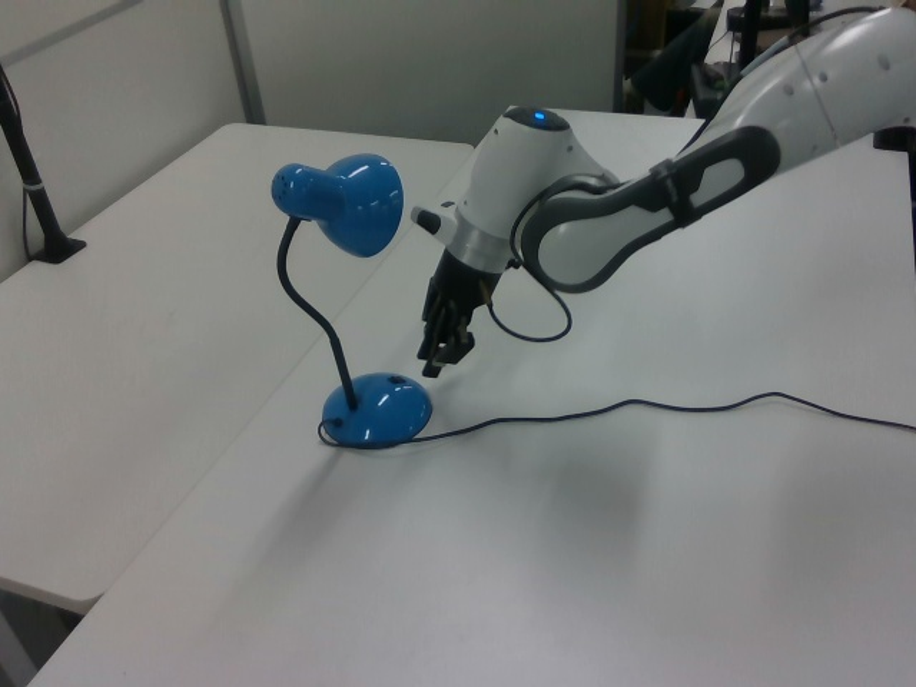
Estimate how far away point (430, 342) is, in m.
1.115
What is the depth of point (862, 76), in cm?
78.4
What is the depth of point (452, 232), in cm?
97.9
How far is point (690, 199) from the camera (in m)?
0.825
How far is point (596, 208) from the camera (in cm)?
84.4
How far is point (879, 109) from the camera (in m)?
0.798
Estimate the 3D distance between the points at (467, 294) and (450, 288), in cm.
2.1
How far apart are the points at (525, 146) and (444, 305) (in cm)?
24.1
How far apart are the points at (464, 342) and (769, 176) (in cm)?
38.2
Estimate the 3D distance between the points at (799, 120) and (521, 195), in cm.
28.0
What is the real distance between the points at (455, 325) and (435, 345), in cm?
5.0
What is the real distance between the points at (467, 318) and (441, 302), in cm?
5.0
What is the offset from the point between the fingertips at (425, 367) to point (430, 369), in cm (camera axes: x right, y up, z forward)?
0.7, -0.3, -3.3
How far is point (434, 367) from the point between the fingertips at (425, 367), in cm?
3.7
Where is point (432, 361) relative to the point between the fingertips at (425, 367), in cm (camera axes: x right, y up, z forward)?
1.0, 0.8, -3.8
